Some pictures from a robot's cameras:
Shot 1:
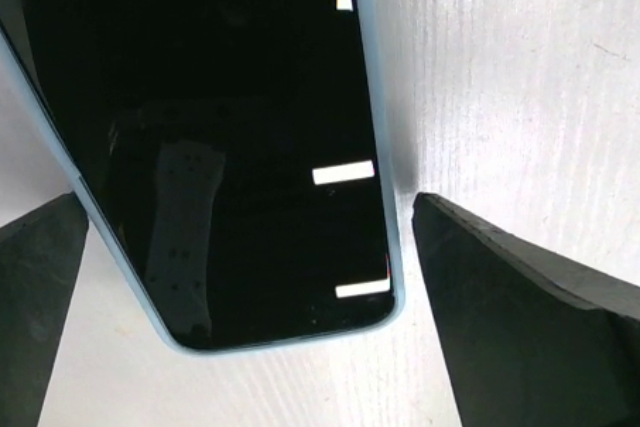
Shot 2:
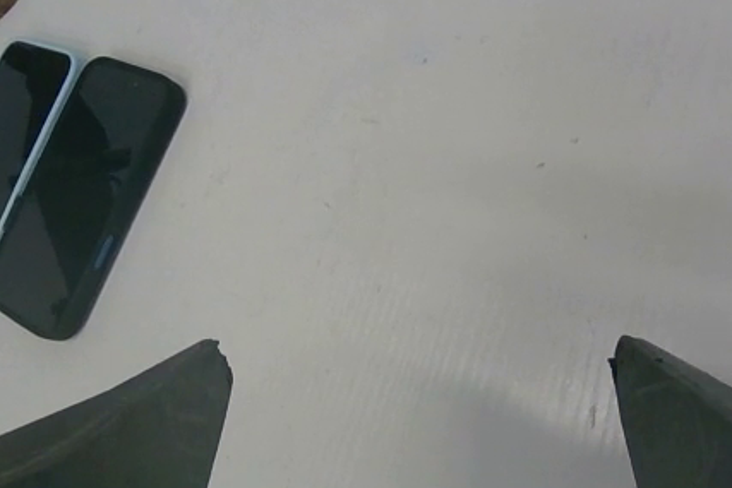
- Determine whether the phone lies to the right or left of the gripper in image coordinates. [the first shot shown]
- Left.
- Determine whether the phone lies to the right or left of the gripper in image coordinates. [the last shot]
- Left.
